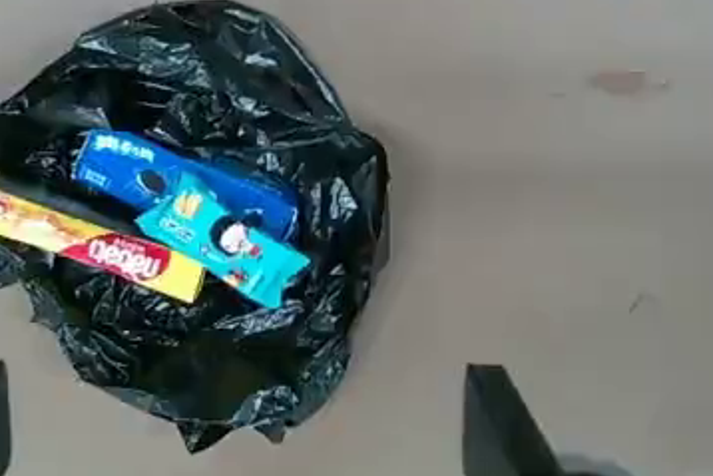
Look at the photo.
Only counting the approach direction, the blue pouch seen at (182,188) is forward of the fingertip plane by 16.8 inches.
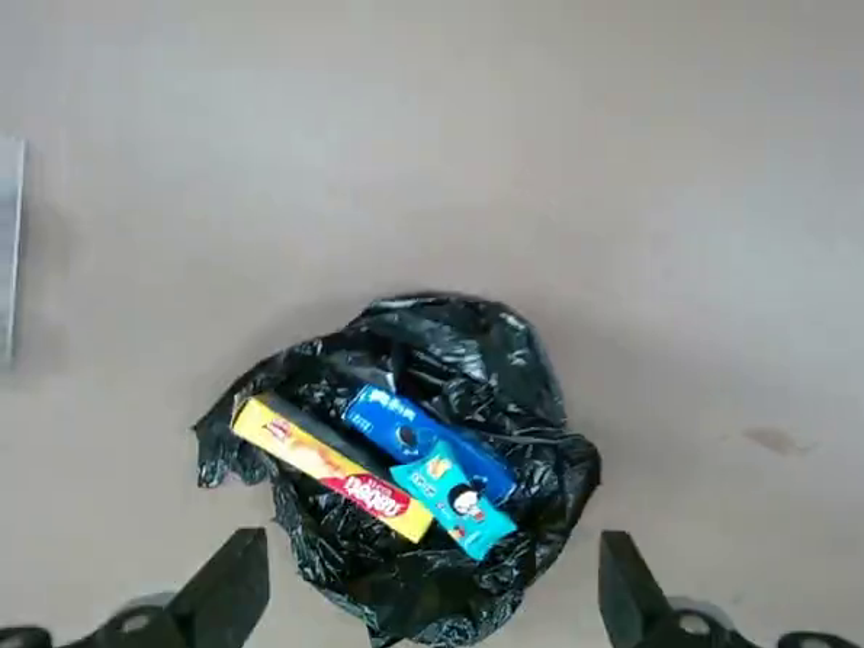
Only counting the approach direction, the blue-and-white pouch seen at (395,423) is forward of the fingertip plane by 14.8 inches.
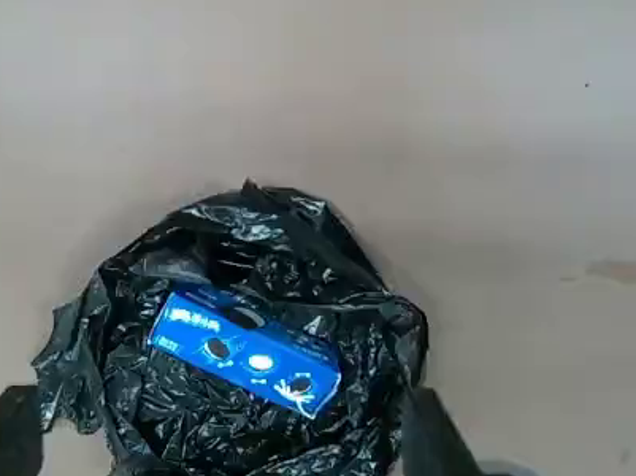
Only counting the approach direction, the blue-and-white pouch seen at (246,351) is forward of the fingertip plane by 15.4 inches.
